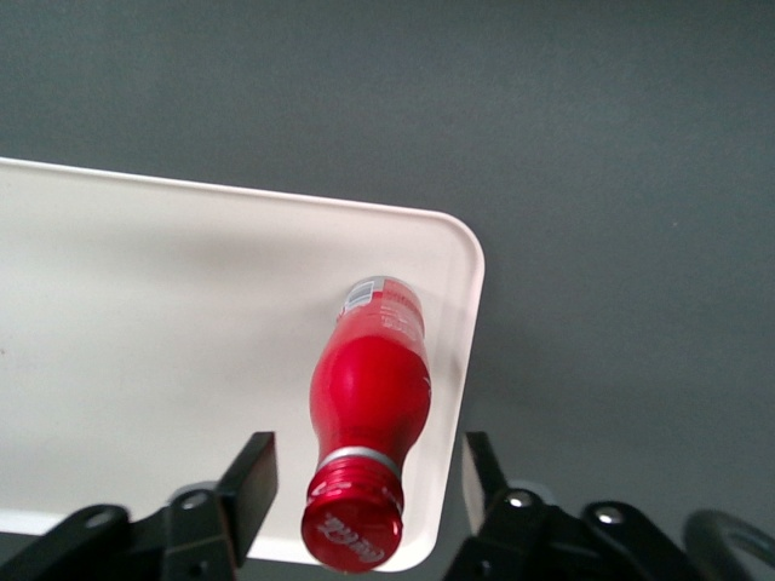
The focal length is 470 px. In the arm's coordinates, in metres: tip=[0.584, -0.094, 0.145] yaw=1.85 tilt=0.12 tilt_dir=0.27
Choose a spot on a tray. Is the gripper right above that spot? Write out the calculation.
Tray: pixel (171, 308)
Where the gripper would land: (363, 451)
Offset right in the picture ≈ -0.130 m
Offset up in the picture ≈ 0.009 m
Picture right, in the arm's axes = (cos(yaw), sin(yaw)) = (cos(1.85), sin(1.85)) = (-0.276, 0.961)
Picture up, in the arm's axes = (-sin(yaw), cos(yaw)) = (-0.961, -0.276)
Move = offset right · picture right + offset up · picture up = -0.130 · (-0.276, 0.961) + 0.009 · (-0.961, -0.276) = (0.027, -0.127) m
Goal = tip + move = (0.584, -0.094) + (0.027, -0.127) = (0.611, -0.221) m
Distance to move = √(0.027² + (-0.127)²) = 0.130 m
Lined up (within 0.02 m)? 0.130 ≥ 0.02, so no
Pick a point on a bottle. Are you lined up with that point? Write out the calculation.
Bottle: pixel (369, 393)
Where the gripper would land: (363, 451)
Offset right in the picture ≈ 0.002 m
Offset up in the picture ≈ 0.019 m
Picture right, in the arm's axes = (cos(yaw), sin(yaw)) = (cos(1.85), sin(1.85)) = (-0.276, 0.961)
Picture up, in the arm's axes = (-sin(yaw), cos(yaw)) = (-0.961, -0.276)
Move = offset right · picture right + offset up · picture up = 0.002 · (-0.276, 0.961) + 0.019 · (-0.961, -0.276) = (-0.019, -0.003) m
Goal = tip + move = (0.584, -0.094) + (-0.019, -0.003) = (0.565, -0.097) m
Distance to move = √((-0.019)² + (-0.003)²) = 0.019 m
Lined up (within 0.02 m)? 0.019 < 0.02, so yes
